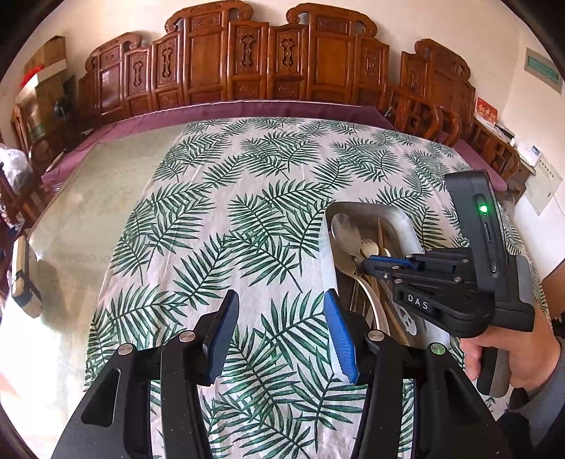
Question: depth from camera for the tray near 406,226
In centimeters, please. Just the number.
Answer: 25

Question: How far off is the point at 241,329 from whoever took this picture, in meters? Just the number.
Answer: 0.21

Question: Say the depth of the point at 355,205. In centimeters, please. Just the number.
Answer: 26

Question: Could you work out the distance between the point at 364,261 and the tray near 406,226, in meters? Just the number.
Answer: 0.09

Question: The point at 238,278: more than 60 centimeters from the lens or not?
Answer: No.

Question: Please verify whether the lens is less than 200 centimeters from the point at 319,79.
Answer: Yes.

